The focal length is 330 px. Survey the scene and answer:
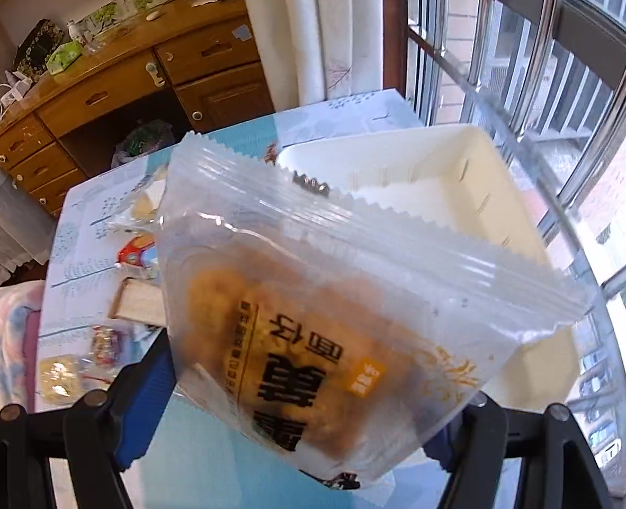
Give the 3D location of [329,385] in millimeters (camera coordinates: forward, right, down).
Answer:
(75, 4, 32)

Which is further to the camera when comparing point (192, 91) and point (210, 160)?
point (192, 91)

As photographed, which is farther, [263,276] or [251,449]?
[251,449]

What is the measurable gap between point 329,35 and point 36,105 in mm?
973

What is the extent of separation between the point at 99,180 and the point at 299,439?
59.0 cm

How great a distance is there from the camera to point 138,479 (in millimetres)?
260

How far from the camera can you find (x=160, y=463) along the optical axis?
26.9cm

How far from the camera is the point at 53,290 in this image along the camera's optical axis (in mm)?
391

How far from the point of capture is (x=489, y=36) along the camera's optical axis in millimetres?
313

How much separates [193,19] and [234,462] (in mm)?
983

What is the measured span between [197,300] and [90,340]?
1.279ft

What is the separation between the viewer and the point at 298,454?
3.60 inches

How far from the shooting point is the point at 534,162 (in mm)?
315

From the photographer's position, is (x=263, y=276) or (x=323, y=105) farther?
(x=323, y=105)

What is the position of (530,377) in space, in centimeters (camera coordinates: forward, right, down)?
(26.3, 22.8, 12.7)

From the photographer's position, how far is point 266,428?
0.090m

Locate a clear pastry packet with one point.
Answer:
(337, 304)

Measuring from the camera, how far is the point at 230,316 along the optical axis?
0.251 ft
